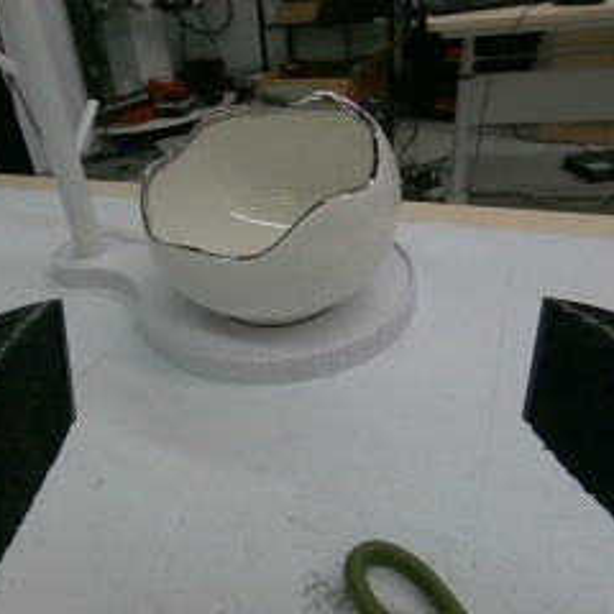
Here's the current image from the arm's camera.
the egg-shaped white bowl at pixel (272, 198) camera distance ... 0.340 m
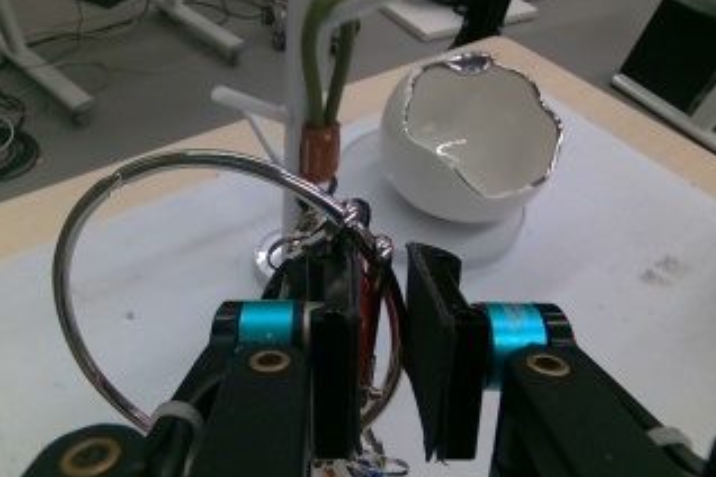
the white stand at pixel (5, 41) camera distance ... 1.513 m
